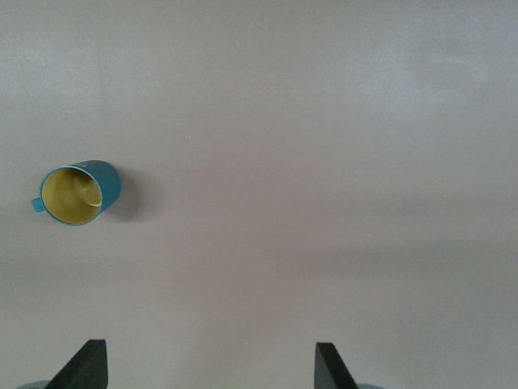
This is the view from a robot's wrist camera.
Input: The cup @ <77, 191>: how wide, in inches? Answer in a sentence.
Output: The estimated width of the cup @ <77, 191> is 4.8 inches.
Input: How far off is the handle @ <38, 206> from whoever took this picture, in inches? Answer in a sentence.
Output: The camera is separated from the handle @ <38, 206> by 19.0 inches.
